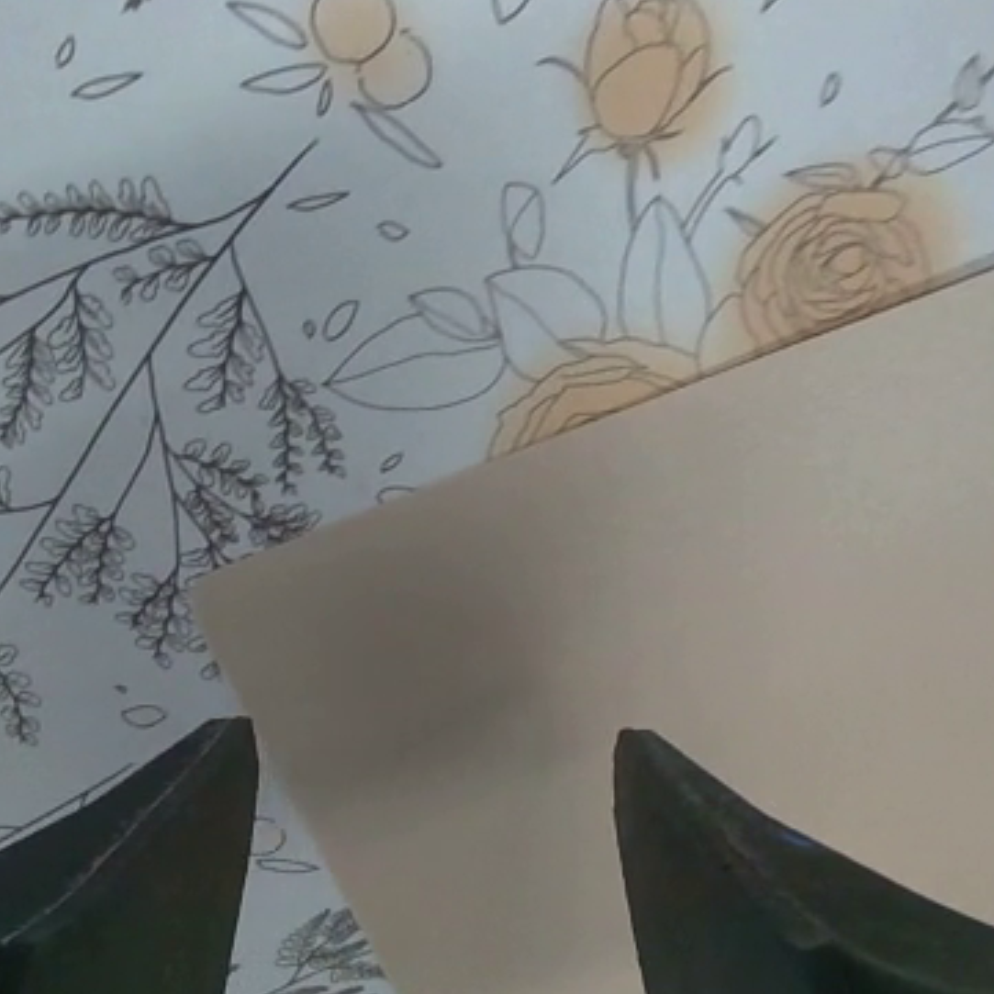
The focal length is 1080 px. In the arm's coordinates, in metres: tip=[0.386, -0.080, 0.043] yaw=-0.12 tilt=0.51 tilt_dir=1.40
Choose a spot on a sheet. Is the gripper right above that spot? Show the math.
Sheet: at (967, 574)
Where the gripper would land: (428, 671)
Error right in the picture ≈ 0.085 m
Error up in the picture ≈ 0.017 m
Picture right, in the arm's axes = (cos(yaw), sin(yaw)) = (cos(-0.12), sin(-0.12)) = (0.993, -0.120)
Picture up, in the arm's axes = (-sin(yaw), cos(yaw)) = (0.120, 0.993)
Move = error right × picture right + error up × picture up = 0.085 × (0.993, -0.120) + 0.017 × (0.120, 0.993) = (0.086, 0.007) m
Goal = tip + move = (0.386, -0.080) + (0.086, 0.007) = (0.472, -0.073) m
Length of the move = √(0.086² + 0.007²) = 0.086 m
Lined up (within 0.02 m)? 0.086 ≥ 0.02, so no
